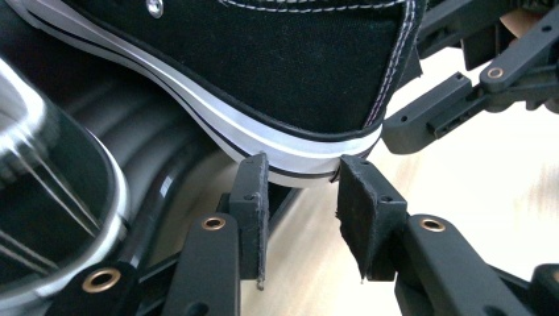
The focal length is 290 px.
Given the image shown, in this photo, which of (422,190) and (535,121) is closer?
(422,190)

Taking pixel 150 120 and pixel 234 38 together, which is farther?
pixel 150 120

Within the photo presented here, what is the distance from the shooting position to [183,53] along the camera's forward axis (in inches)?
4.21

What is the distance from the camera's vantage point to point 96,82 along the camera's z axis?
0.154 m

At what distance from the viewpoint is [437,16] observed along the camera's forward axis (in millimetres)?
144

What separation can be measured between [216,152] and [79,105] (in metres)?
0.074

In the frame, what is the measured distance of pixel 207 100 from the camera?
4.47 inches

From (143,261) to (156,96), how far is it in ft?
0.316

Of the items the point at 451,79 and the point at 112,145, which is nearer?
the point at 451,79

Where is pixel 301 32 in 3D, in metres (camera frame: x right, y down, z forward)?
(0.007, -0.040, 0.092)

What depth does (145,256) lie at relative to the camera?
0.111 metres

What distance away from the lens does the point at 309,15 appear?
8.8 centimetres

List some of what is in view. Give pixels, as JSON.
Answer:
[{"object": "blurred rounded form", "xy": [52, 198]}]

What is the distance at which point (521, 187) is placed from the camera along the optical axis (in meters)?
0.243

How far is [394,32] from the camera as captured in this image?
8.8 cm

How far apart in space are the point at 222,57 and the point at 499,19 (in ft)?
0.481

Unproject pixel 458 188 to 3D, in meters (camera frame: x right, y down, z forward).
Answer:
(0.157, 0.028, 0.247)

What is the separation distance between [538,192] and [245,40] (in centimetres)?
27.9
